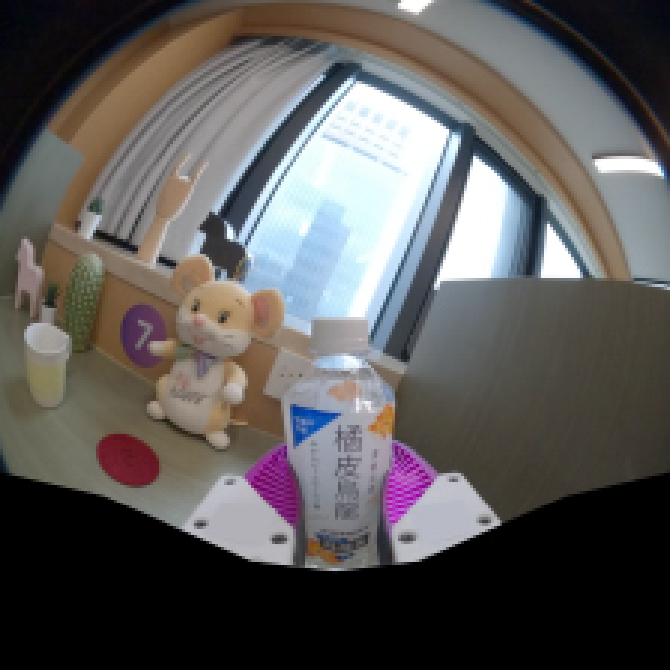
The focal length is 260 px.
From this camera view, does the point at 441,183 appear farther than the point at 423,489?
Yes

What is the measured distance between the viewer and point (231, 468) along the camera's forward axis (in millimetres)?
312

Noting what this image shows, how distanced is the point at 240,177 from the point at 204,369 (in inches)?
33.45

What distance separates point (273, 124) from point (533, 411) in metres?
1.089

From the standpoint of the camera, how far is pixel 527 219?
124.2 centimetres

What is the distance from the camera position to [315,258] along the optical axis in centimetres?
109.5

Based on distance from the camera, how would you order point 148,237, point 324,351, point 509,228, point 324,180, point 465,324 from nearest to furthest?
point 324,351, point 465,324, point 148,237, point 324,180, point 509,228

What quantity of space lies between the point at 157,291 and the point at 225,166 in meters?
0.564

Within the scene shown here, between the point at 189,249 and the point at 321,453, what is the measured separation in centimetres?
79.8

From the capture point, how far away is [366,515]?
0.105m

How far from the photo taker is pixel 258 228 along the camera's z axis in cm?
101.5

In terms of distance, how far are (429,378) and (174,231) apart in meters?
0.804

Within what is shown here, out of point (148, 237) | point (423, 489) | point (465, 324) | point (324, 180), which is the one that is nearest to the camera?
point (423, 489)

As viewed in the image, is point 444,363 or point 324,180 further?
point 324,180

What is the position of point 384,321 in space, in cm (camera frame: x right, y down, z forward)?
(21.4, -5.6, 114.0)

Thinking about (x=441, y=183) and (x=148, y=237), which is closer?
(x=148, y=237)

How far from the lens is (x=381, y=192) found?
43.76 inches

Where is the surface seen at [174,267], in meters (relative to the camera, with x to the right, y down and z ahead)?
(-0.509, -0.210, 0.695)

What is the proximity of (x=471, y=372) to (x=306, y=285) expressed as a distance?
883 millimetres

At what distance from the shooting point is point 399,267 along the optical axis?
46.38 inches

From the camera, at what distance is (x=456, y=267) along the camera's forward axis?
119.9 cm

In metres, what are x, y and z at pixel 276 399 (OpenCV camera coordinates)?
(-0.106, 0.117, 0.452)

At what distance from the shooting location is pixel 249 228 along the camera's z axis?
93.5 cm
